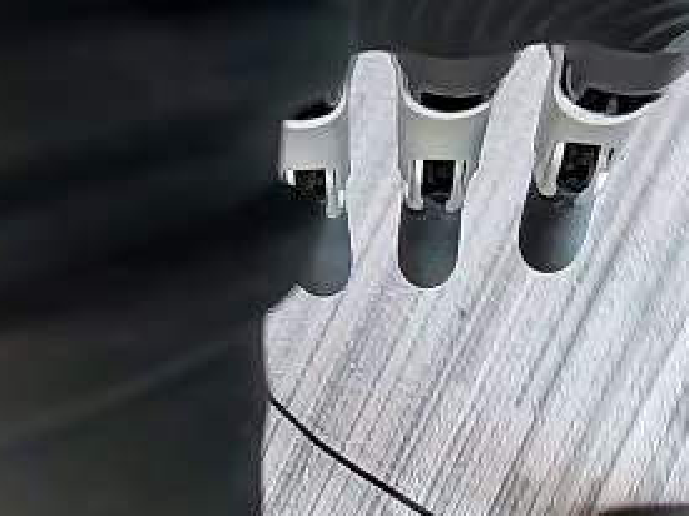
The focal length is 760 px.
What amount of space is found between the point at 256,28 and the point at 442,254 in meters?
0.138

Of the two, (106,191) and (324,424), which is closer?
(106,191)

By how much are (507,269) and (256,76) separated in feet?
1.828

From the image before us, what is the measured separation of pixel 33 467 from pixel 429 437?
548 mm

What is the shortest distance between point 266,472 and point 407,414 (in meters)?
0.127

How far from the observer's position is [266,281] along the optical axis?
0.207 feet

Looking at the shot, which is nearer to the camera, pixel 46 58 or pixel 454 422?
pixel 46 58

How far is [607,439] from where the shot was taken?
0.541m

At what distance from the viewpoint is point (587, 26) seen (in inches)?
3.77

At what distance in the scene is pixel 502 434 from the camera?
564mm

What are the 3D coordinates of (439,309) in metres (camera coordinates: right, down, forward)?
(0.077, 0.042, 0.606)

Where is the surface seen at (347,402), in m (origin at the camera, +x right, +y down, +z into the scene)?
(0.002, 0.118, 0.608)

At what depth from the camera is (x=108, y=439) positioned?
0.055 m

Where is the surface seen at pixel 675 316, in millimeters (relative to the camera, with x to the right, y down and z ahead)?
(244, 44, 550)

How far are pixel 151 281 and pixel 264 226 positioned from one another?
1.1 centimetres

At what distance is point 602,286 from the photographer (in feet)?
1.880

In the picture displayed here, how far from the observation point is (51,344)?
51 millimetres

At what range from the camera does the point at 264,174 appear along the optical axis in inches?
2.47

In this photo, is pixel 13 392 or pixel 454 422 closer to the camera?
pixel 13 392

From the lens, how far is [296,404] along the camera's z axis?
0.621 meters

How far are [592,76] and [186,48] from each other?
87 millimetres
